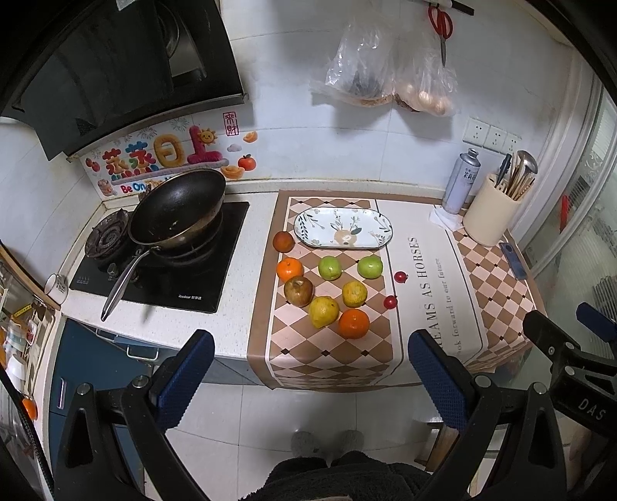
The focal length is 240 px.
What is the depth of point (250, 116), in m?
0.588
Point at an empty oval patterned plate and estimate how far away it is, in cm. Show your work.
Location: (343, 227)
Edge pixels: (293, 226), (393, 229)
Apparent span = √((393 − 293)² + (229 − 226)²) = 100 px
Physical span ≈ 28.6 cm
Distance = focal length × physical span / apparent span = 240 × 28.6 / 100 = 68.6 cm
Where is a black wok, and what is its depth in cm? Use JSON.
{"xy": [177, 208], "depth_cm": 65.9}
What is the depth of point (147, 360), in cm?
54.1
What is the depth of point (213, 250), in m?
0.637
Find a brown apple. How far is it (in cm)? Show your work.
Location: (299, 290)
Edge pixels: (288, 302), (309, 280)
Apparent span = √((309 − 288)² + (302 − 280)²) = 30 px
Physical span ≈ 6.6 cm
Distance = focal length × physical span / apparent span = 240 × 6.6 / 30 = 52.8 cm
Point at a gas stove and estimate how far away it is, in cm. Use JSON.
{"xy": [162, 265], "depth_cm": 60.8}
